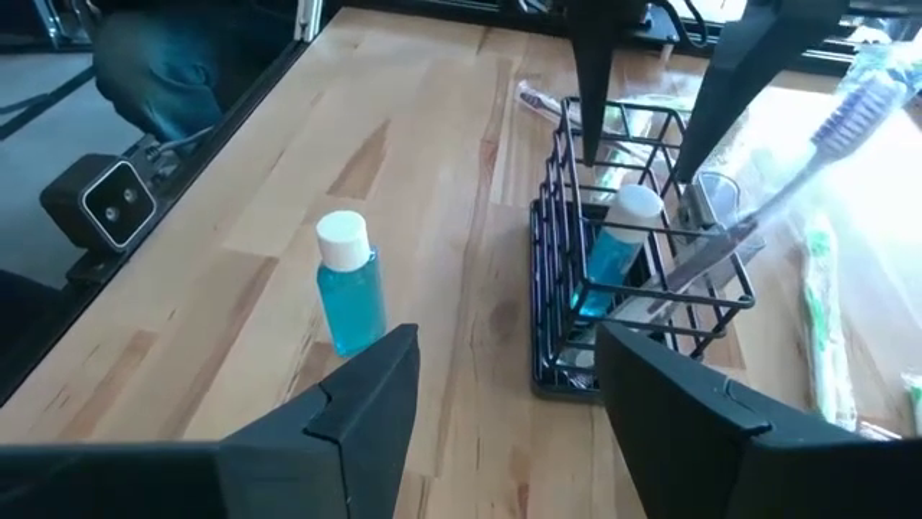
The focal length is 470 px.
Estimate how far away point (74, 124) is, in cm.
164.4
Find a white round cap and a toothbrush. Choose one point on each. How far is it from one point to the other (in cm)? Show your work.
White round cap: at (340, 225), depth: about 21.4 cm
Toothbrush: at (872, 101), depth: about 16.4 cm
Difference across the image: about 20.7 cm
Depth difference = 21.4 - 16.4 = 5.0 cm
Distance = sqrt(difference across the image^2 + depth difference^2) = sqrt(20.7^2 + 5.0^2) = 21.3 cm
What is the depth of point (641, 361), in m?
0.08
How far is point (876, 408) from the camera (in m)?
0.28
